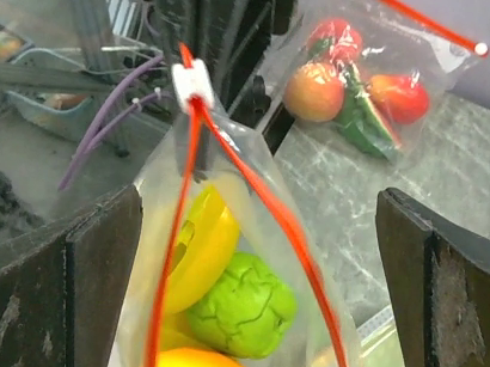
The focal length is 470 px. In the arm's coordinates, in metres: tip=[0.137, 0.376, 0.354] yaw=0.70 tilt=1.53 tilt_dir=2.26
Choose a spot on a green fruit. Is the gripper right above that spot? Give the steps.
Green fruit: at (242, 319)
Where the gripper would land: (235, 329)
Offset right in the picture ≈ 0.004 m
Offset up in the picture ≈ 0.005 m
Picture right, in the arm's axes = (cos(yaw), sin(yaw)) = (cos(0.70), sin(0.70)) = (0.765, 0.644)
Picture up, in the arm's axes = (-sin(yaw), cos(yaw)) = (-0.644, 0.765)
Move = offset right · picture right + offset up · picture up = 0.004 · (0.765, 0.644) + 0.005 · (-0.644, 0.765) = (0.000, 0.006) m
New position = tip + move = (0.137, 0.376) + (0.000, 0.006) = (0.137, 0.382) m
Distance to move = √(0.000² + 0.006²) = 0.006 m
Lined up (within 0.02 m)? 0.006 < 0.02, so yes
